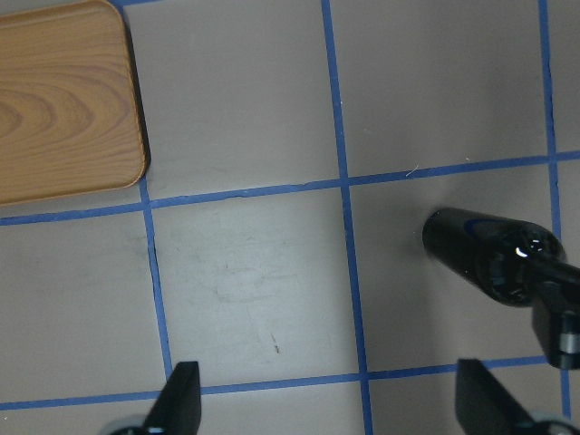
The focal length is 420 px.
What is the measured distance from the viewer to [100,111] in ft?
1.639

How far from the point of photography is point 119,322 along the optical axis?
524 mm

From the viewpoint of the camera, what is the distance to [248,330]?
51.7cm

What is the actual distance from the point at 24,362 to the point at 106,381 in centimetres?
11.0

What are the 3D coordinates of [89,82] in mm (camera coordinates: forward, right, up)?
(497, -243, 160)

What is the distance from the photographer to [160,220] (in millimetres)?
511

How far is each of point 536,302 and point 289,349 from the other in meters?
0.318

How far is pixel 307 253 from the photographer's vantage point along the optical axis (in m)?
0.506

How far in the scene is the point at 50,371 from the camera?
20.99 inches

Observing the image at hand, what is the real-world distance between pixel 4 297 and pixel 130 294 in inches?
6.44

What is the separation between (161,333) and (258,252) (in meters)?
0.160

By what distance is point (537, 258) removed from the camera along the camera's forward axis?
0.307 m

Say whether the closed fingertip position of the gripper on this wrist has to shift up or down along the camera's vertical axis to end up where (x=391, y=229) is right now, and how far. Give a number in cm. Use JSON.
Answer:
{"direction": "up", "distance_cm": 4.3}

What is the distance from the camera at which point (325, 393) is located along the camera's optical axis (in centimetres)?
52.0

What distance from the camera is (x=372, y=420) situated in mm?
520

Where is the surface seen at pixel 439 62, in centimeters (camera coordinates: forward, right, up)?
(48.1, 16.8, 17.8)

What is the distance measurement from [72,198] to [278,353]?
1.040ft

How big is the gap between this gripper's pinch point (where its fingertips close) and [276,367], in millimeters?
383

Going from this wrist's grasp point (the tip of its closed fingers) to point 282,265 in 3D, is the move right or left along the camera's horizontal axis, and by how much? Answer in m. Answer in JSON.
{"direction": "left", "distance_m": 0.026}

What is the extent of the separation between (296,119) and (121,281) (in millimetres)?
292

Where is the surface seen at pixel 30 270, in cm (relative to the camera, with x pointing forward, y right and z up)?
(52.3, -33.0, -6.7)

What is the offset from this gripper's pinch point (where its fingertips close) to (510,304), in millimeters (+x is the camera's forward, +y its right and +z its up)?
(177, 163, -12)
